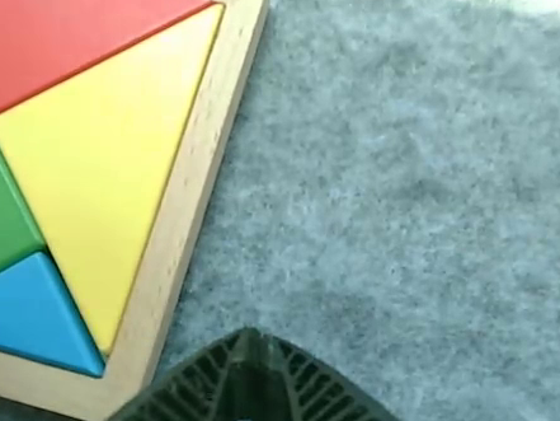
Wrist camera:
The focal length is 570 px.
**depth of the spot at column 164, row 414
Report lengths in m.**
0.097 metres.

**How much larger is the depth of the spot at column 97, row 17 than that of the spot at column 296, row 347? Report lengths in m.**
0.037 metres.

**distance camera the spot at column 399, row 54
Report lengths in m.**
0.155 metres.

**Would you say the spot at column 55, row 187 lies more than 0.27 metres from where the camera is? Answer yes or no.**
No.

